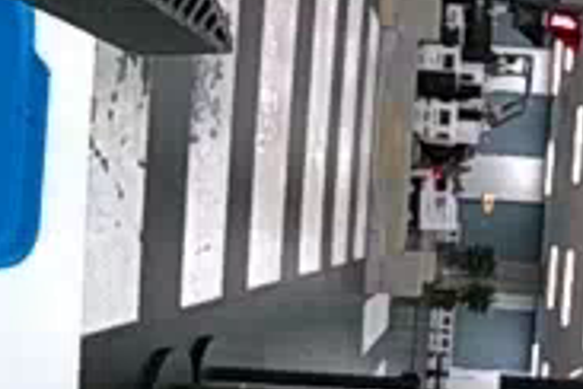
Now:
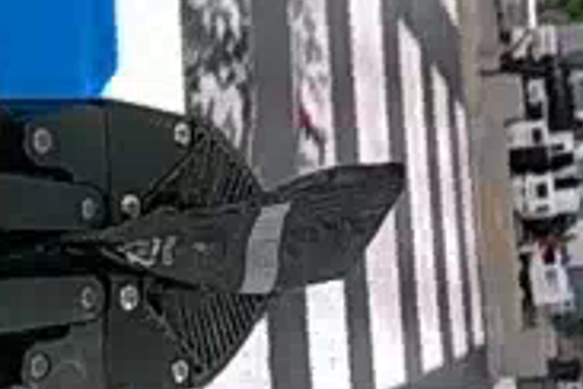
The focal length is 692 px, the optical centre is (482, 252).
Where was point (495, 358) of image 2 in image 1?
[373, 273]
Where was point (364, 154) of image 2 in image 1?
[268, 46]
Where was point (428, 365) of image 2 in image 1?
[304, 268]
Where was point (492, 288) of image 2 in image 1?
[380, 205]
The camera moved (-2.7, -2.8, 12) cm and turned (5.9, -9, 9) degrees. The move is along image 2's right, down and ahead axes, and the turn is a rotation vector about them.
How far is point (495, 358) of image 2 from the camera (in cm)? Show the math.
Same point in image 1: (373, 273)
Lens distortion: small
With the camera's turn undone = (373, 273) rotated by (-5.9, 9, -9) degrees = (492, 352)
Shift in y = 352 - 358 = -6 px, too small to triangulate
Depth ~ 668.8 cm
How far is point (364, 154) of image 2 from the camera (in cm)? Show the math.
Same point in image 1: (268, 46)
Lens distortion: small
With the camera's turn undone = (268, 46) rotated by (-5.9, 9, -9) degrees = (363, 153)
Shift in x = 363 - 364 = -1 px, too small to triangulate
Depth ~ 335.5 cm
